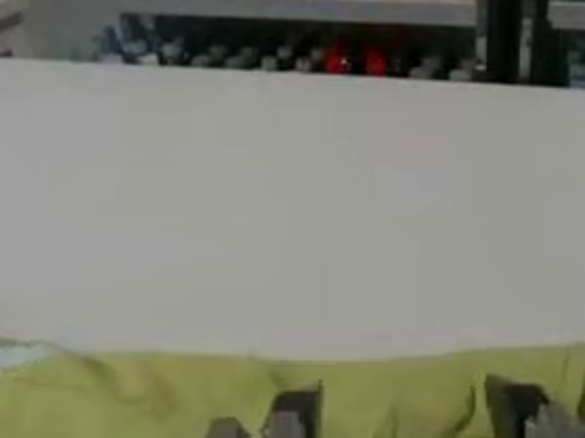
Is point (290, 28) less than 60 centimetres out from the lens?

no

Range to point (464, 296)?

36.6 centimetres

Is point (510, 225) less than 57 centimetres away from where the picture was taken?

yes

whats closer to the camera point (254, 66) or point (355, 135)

point (355, 135)

